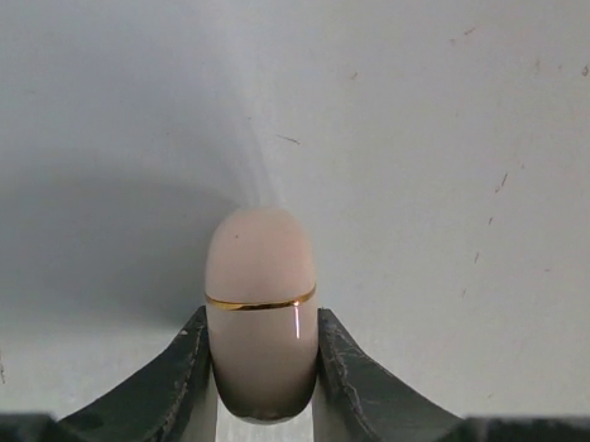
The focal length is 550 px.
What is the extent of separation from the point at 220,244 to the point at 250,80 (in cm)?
4.8

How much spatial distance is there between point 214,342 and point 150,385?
0.02 meters

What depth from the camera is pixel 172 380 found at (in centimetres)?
9.0

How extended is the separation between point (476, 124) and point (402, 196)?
3.9 centimetres

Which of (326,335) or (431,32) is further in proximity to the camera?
(431,32)

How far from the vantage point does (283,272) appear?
0.352 feet

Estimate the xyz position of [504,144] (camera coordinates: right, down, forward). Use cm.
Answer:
(7.7, -2.8, 20.4)

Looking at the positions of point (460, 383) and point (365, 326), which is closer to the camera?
point (365, 326)

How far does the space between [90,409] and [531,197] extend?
198 millimetres

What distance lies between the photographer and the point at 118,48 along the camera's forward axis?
11.6cm

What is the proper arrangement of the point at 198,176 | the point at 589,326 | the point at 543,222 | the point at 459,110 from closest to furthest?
the point at 198,176, the point at 459,110, the point at 543,222, the point at 589,326

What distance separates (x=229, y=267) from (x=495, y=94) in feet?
0.42

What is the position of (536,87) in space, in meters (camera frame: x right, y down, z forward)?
(0.089, -0.049, 0.205)

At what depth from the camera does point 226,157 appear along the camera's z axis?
0.14 m

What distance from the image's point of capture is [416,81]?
0.17 metres

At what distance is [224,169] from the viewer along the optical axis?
13.9 cm

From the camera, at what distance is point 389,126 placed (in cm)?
16.8

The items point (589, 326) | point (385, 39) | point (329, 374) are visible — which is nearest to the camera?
point (329, 374)

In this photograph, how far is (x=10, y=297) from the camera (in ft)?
0.38

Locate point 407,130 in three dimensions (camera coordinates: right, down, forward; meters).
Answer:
(0.035, -0.028, 0.173)

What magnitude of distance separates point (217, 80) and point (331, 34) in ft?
0.12

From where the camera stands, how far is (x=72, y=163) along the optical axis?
11.7 cm

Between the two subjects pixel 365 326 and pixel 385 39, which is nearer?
pixel 385 39
